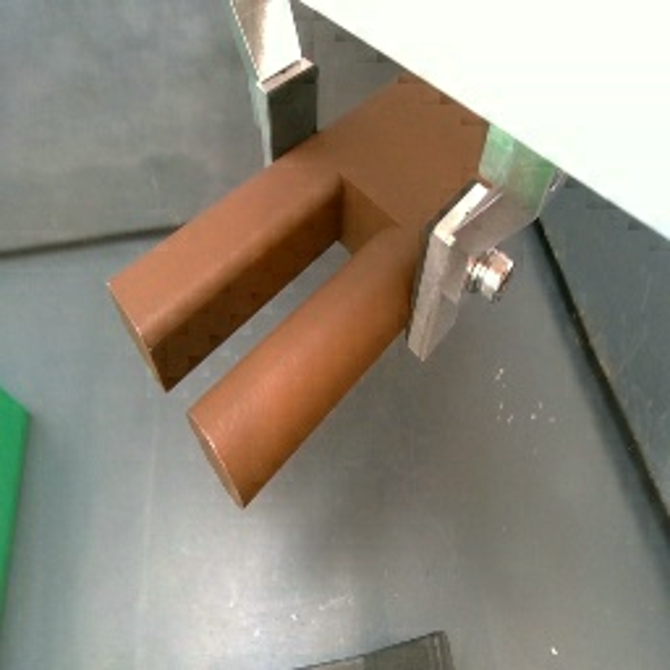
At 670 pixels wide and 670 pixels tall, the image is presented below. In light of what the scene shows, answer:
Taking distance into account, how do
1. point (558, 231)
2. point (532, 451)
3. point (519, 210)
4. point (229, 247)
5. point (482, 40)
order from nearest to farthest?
point (482, 40)
point (519, 210)
point (229, 247)
point (532, 451)
point (558, 231)

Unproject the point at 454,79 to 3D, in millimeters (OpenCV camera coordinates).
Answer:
(23, -35, 75)

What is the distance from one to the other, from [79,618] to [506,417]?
225 millimetres

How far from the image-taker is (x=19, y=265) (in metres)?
0.28

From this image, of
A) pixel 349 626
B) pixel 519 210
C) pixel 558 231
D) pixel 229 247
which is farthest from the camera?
pixel 558 231

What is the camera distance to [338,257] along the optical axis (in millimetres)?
275

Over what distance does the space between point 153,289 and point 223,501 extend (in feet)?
0.37

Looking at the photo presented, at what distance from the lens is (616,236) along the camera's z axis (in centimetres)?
23.3

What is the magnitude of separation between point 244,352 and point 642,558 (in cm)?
21.7

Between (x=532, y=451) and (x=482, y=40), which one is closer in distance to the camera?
(x=482, y=40)

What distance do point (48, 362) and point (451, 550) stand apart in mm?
245

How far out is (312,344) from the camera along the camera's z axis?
120mm

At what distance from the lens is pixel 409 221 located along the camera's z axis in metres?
0.14

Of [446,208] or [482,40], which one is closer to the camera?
[482,40]

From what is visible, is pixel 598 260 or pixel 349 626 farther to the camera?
pixel 598 260

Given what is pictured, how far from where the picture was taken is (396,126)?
169 mm

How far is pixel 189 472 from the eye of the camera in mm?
216

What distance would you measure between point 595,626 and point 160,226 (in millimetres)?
297

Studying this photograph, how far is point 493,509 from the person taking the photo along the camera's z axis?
0.664 ft

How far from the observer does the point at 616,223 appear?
0.23 meters

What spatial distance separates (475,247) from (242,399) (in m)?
0.07

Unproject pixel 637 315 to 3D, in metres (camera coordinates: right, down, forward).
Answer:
(0.165, -0.009, 0.216)

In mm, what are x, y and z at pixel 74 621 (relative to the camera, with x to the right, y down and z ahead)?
(-117, 99, 188)
